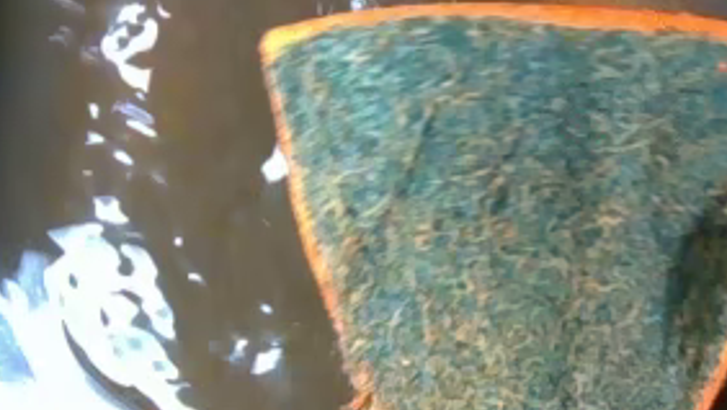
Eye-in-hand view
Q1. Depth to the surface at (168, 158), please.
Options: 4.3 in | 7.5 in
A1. 7.5 in

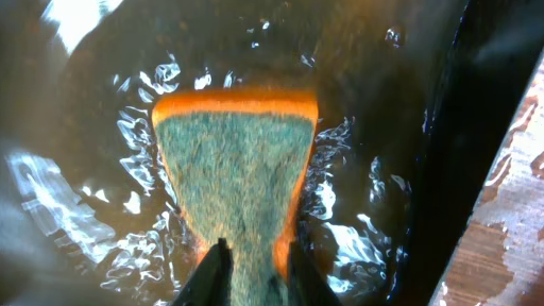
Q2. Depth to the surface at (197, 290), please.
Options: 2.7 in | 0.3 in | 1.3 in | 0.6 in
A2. 2.7 in

